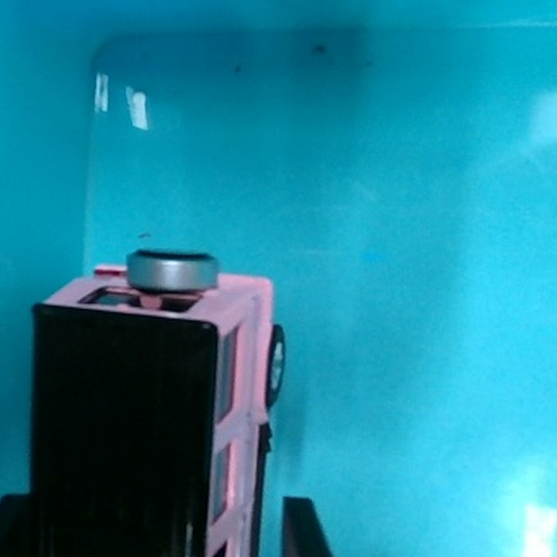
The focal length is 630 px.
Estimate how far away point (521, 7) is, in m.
0.152
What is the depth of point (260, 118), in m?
0.178
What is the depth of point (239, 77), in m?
0.178
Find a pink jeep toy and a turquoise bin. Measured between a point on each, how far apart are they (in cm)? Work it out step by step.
Pink jeep toy: at (159, 355), depth ≈ 11.7 cm
Turquoise bin: at (435, 115), depth ≈ 16.6 cm
Offset in the image plane ≈ 9.1 cm
Depth offset = 16.6 − 11.7 = 4.9 cm
Total distance = √(offset in the image plane² + depth offset²) = √(9.1² + 4.9²) = 10.3 cm
